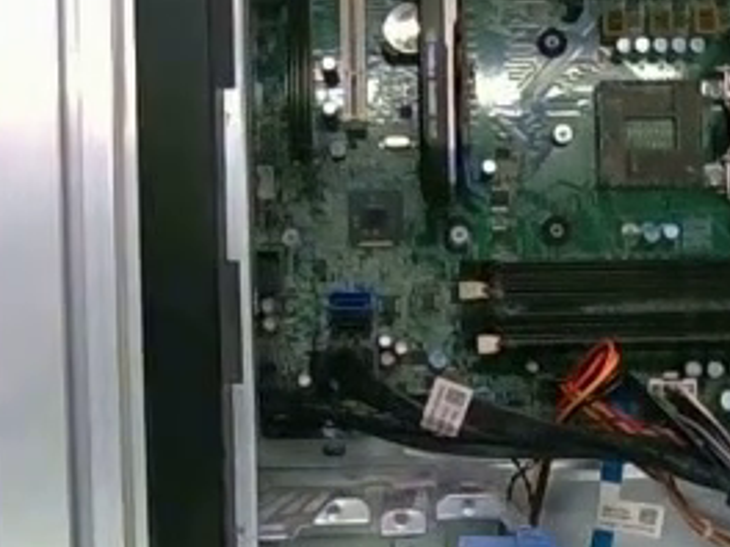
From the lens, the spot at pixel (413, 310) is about 435 mm away.
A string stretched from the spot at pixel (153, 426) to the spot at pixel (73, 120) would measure 226 mm.
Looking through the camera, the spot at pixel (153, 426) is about 278 mm away.
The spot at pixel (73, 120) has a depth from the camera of 470 mm.
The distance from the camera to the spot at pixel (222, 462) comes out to 279 mm.
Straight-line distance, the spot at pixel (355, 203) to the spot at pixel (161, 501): 189 mm.
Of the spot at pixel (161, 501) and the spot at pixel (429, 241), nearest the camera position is the spot at pixel (161, 501).
